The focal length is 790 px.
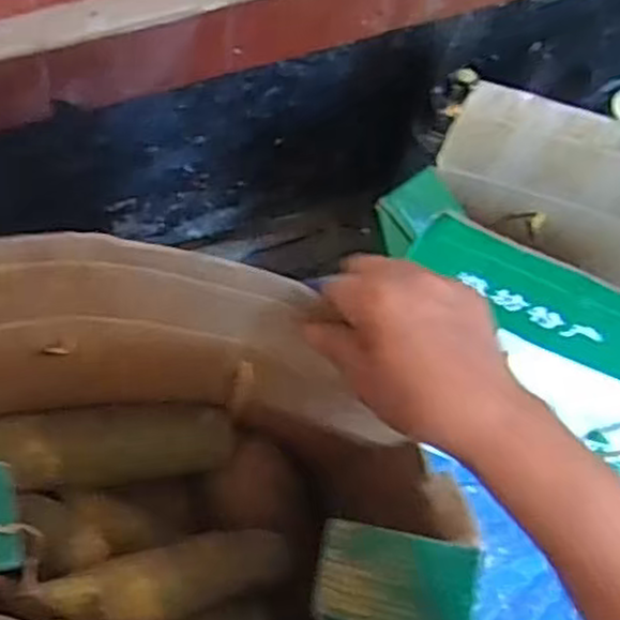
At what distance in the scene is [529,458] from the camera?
1.162ft

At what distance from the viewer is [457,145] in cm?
68.3

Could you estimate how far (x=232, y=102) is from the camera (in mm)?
747

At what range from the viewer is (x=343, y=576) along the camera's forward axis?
500mm

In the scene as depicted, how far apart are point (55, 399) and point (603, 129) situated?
456mm

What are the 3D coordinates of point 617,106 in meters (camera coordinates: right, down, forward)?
(0.304, -0.208, 0.868)

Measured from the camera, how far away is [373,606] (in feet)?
1.62

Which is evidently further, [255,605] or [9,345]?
[255,605]

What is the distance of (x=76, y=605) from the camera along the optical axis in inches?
18.47

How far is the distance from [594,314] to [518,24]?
374mm

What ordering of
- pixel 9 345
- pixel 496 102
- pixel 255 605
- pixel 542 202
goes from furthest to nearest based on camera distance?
pixel 542 202 > pixel 496 102 > pixel 255 605 > pixel 9 345

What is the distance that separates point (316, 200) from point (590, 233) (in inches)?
12.46

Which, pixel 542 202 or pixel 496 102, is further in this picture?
pixel 542 202

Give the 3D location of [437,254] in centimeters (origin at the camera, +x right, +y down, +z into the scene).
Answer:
(8.7, -4.1, 59.4)

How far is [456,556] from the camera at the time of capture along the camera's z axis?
0.49m

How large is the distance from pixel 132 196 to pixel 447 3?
1.132 ft

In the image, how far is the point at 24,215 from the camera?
74.6 centimetres

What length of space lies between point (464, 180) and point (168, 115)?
0.27 m

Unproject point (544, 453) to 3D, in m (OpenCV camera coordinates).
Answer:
(0.095, 0.060, 0.354)

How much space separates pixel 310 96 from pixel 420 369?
18.39 inches

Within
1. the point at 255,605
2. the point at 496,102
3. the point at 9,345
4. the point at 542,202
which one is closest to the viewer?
the point at 9,345

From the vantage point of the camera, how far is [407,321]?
0.38 metres
